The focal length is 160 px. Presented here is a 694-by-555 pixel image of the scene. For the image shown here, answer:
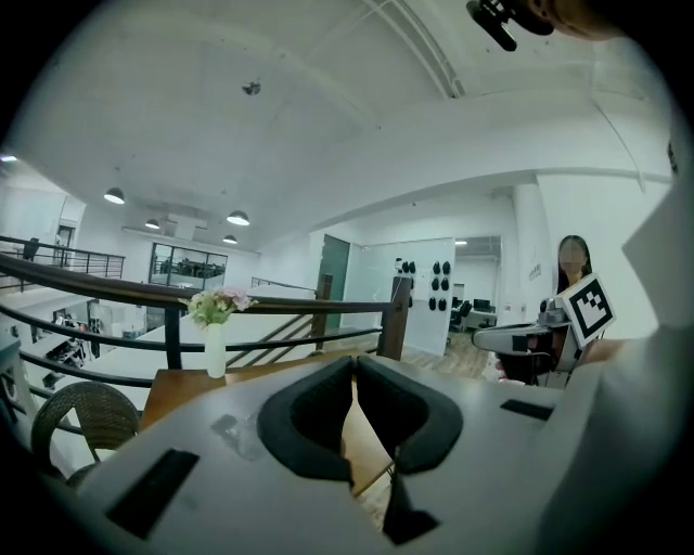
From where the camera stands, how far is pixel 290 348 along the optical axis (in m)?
2.20

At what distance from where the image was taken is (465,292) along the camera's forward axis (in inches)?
212.07

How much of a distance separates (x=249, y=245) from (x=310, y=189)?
13.110 feet

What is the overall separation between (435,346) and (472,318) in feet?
10.10

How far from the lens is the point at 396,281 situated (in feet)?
5.28

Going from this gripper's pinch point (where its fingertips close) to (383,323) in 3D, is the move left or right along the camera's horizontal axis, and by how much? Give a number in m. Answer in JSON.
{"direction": "right", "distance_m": 0.286}

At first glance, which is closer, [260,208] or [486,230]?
[486,230]

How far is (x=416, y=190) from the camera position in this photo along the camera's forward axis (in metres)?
1.46

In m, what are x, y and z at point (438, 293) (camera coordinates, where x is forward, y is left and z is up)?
(3.002, -1.753, -0.342)

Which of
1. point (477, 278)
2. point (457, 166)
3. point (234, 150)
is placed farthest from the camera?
point (477, 278)

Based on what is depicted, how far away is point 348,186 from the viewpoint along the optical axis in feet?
7.32

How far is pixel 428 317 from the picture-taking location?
3.10m

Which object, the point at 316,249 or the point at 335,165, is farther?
the point at 316,249

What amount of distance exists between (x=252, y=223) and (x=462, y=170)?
5.93 meters

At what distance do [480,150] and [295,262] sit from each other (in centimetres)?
385.3

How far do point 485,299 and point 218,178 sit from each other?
8910mm

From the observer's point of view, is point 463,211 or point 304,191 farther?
point 304,191

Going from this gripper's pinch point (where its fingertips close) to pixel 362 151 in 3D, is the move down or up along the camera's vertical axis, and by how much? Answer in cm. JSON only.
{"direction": "up", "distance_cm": 195.1}

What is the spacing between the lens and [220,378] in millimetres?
435

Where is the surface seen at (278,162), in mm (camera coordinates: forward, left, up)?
(2828, 1480, 2359)

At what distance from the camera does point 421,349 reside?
3.09 metres

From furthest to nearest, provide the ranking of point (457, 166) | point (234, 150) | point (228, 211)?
point (228, 211) → point (234, 150) → point (457, 166)

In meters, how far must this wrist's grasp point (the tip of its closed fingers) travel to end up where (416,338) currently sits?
3.64

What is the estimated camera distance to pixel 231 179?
316.5cm

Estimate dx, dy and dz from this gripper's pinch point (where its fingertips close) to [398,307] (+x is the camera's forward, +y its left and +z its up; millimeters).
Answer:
(1424, -462, -250)

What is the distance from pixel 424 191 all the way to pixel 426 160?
1.163 ft

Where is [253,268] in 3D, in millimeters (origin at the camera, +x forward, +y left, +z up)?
(6070, 3908, 312)
